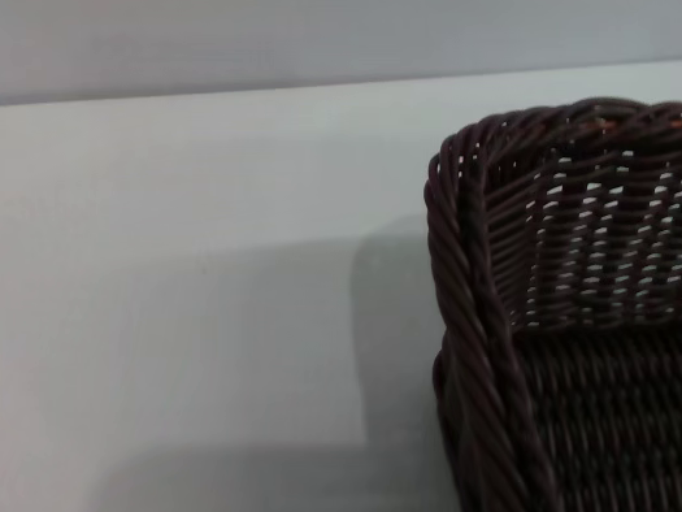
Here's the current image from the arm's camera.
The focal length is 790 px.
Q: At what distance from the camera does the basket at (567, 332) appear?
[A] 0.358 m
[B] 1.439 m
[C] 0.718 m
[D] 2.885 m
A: [A]
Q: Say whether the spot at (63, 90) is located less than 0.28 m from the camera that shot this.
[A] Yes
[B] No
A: [B]
